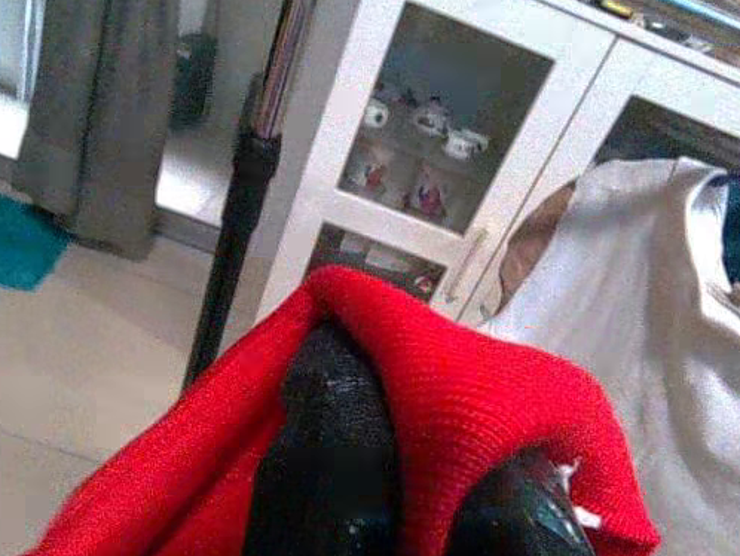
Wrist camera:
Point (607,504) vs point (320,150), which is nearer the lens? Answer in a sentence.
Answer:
Point (607,504) is closer to the camera.
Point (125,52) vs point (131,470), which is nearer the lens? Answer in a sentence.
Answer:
Point (131,470) is closer to the camera.
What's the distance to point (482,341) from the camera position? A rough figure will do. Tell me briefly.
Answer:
Somewhere near 7 cm.
